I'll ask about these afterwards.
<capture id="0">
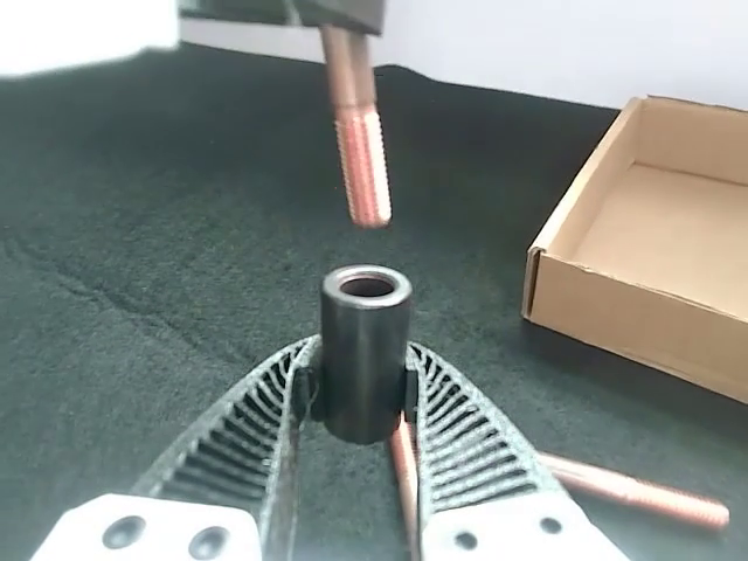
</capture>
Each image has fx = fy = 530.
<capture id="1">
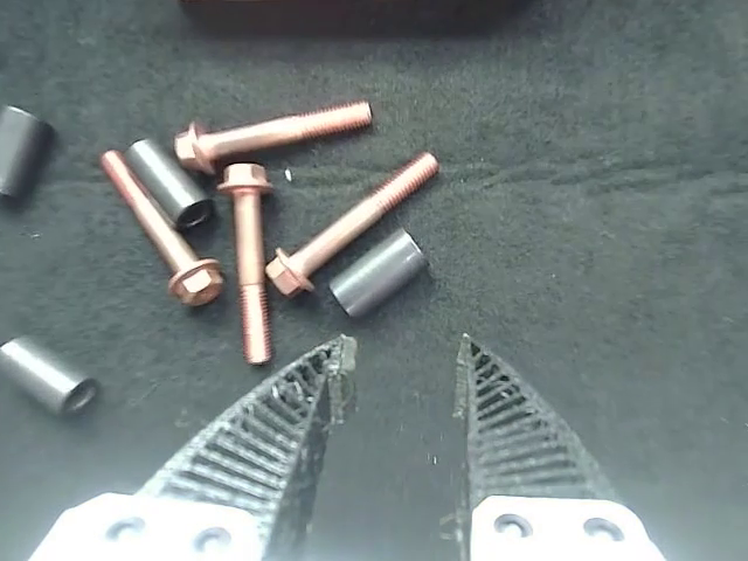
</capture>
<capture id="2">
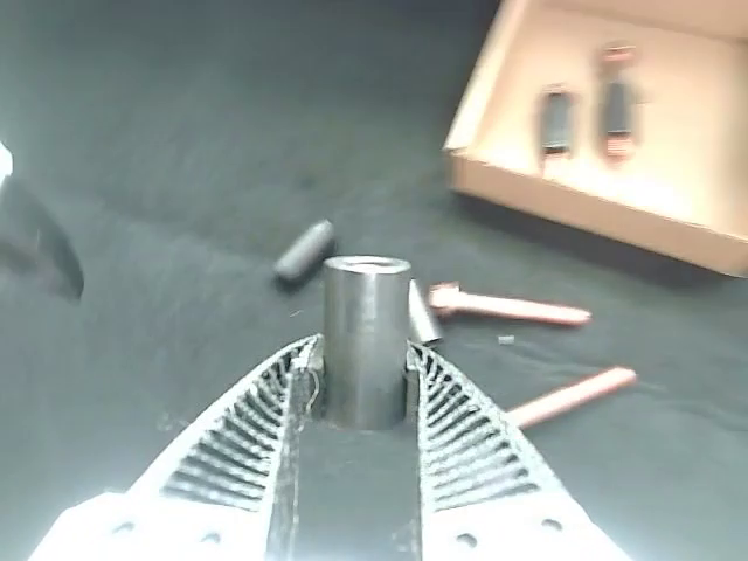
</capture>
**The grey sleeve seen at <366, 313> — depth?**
about 11.5cm

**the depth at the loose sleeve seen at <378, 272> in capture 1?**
about 19.6cm

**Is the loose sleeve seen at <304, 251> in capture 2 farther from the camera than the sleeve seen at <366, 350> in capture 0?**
yes

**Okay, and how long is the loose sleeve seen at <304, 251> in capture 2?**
about 4.5cm

